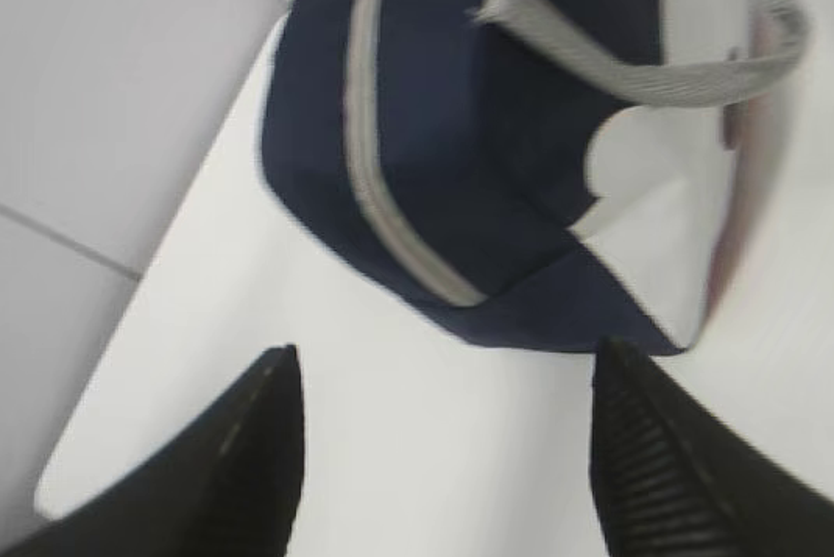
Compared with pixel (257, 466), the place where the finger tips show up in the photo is higher.
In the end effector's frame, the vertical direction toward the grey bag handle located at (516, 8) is up.
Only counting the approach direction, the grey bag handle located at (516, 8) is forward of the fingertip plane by 16.1 cm.
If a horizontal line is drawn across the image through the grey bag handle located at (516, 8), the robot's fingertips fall below it.
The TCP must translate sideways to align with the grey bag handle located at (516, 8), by 2.7 cm right.
